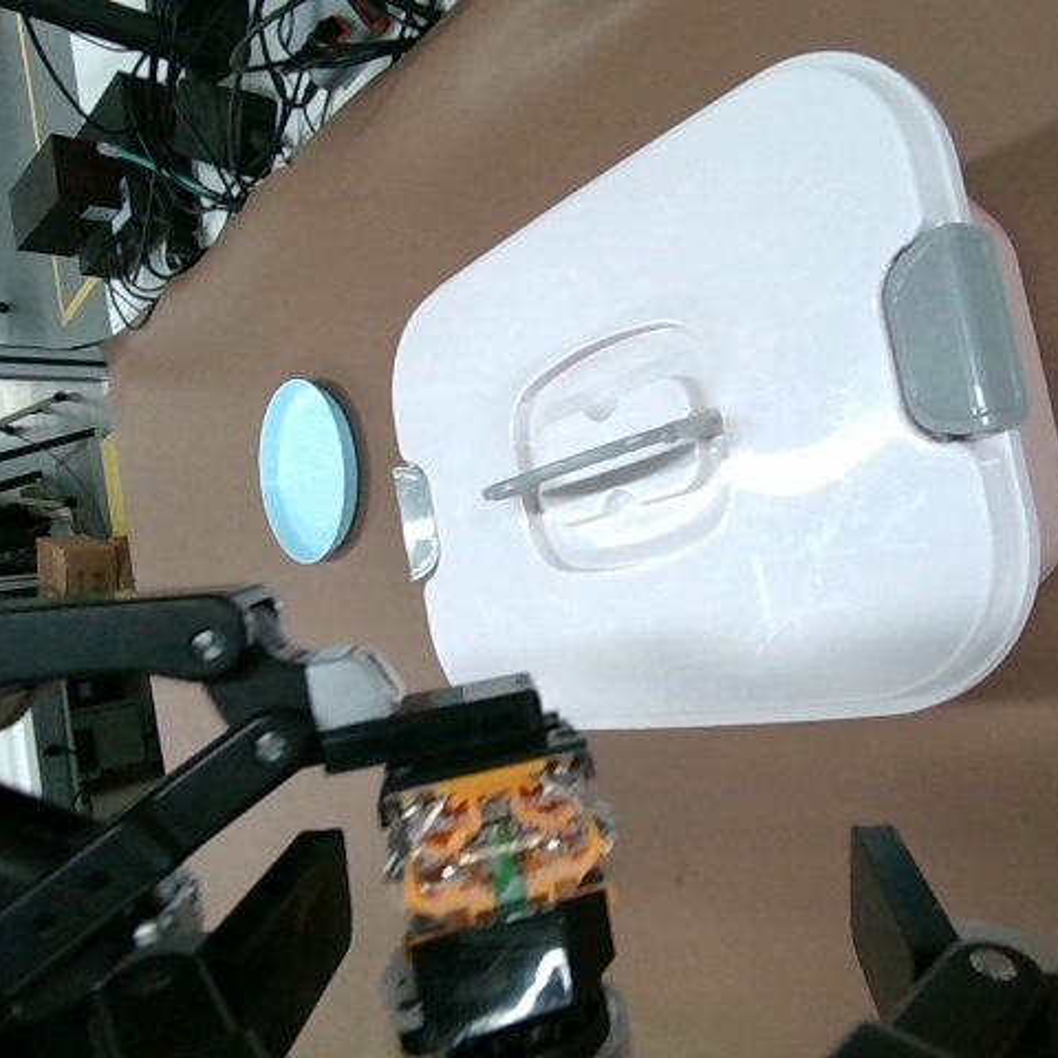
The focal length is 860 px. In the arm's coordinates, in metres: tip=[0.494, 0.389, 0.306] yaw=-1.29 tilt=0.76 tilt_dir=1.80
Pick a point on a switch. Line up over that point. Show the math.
Switch: pixel (499, 845)
Going straight down, the gripper lands at: (599, 842)
Offset right in the picture ≈ 0.008 m (as if seen from straight overhead; perspective puts the point's pixel left of the landing spot)
Offset up in the picture ≈ 0.012 m
Picture right, in the arm's axes = (cos(yaw), sin(yaw)) = (cos(-1.29), sin(-1.29)) = (0.277, -0.961)
Picture up, in the arm's axes = (-sin(yaw), cos(yaw)) = (0.961, 0.277)
Move = offset right × picture right + offset up × picture up = 0.008 × (0.277, -0.961) + 0.012 × (0.961, 0.277) = (0.014, -0.004) m
Goal = tip + move = (0.494, 0.389) + (0.014, -0.004) = (0.508, 0.385) m
Distance to move = √(0.014² + (-0.004)²) = 0.015 m
Lined up to begin with (within 0.02 m)? 0.015 < 0.02, so yes
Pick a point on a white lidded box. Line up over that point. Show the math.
White lidded box: pixel (695, 331)
Going straight down, the gripper lands at: (599, 842)
Offset right in the picture ≈ -0.103 m (as if seen from straight overhead; perspective puts the point's pixel right of the landing spot)
Offset up in the picture ≈ 0.124 m
Picture right, in the arm's axes = (cos(yaw), sin(yaw)) = (cos(-1.29), sin(-1.29)) = (0.277, -0.961)
Picture up, in the arm's axes = (-sin(yaw), cos(yaw)) = (0.961, 0.277)
Move = offset right × picture right + offset up × picture up = -0.103 × (0.277, -0.961) + 0.124 × (0.961, 0.277) = (0.091, 0.133) m
Goal = tip + move = (0.494, 0.389) + (0.091, 0.133) = (0.585, 0.522) m
Distance to move = √(0.091² + 0.133²) = 0.161 m
Lined up to begin with (within 0.02 m)? 0.161 ≥ 0.02, so no
